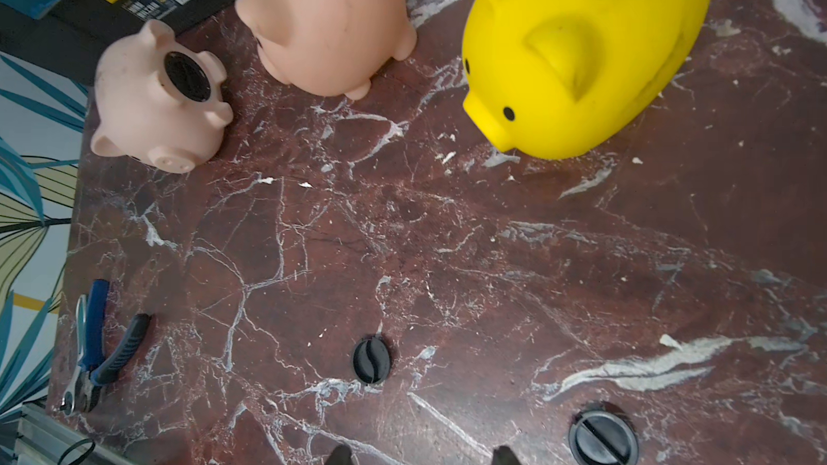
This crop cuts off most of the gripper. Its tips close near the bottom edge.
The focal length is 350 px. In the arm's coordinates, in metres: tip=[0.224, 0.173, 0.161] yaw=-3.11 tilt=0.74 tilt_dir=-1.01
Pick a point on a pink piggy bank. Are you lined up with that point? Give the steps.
Pink piggy bank: pixel (322, 13)
Where the gripper would land if lowered vertically: (517, 383)
Gap right in the picture ~ -0.096 m
Gap up in the picture ~ 0.216 m
Picture right, in the arm's axes = (cos(yaw), sin(yaw)) = (cos(-3.11), sin(-3.11)) = (-1.000, -0.032)
Picture up, in the arm's axes = (-sin(yaw), cos(yaw)) = (0.032, -1.000)
Move = gap right * picture right + gap up * picture up = -0.096 * (-1.000, -0.032) + 0.216 * (0.032, -1.000) = (0.103, -0.213) m
Goal = tip + move = (0.224, 0.173) + (0.103, -0.213) = (0.327, -0.040) m
Distance to move = sqrt(0.103**2 + (-0.213)**2) = 0.237 m
Lined up (within 0.02 m)? 0.237 >= 0.02, so no
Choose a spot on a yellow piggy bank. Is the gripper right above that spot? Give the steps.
Yellow piggy bank: pixel (580, 32)
Where the gripper would land if lowered vertically: (517, 383)
Gap right in the picture ~ 0.048 m
Gap up in the picture ~ 0.140 m
Picture right, in the arm's axes = (cos(yaw), sin(yaw)) = (cos(-3.11), sin(-3.11)) = (-1.000, -0.032)
Picture up, in the arm's axes = (-sin(yaw), cos(yaw)) = (0.032, -1.000)
Move = gap right * picture right + gap up * picture up = 0.048 * (-1.000, -0.032) + 0.140 * (0.032, -1.000) = (-0.044, -0.142) m
Goal = tip + move = (0.224, 0.173) + (-0.044, -0.142) = (0.180, 0.031) m
Distance to move = sqrt((-0.044)**2 + (-0.142)**2) = 0.149 m
Lined up (within 0.02 m)? 0.149 >= 0.02, so no
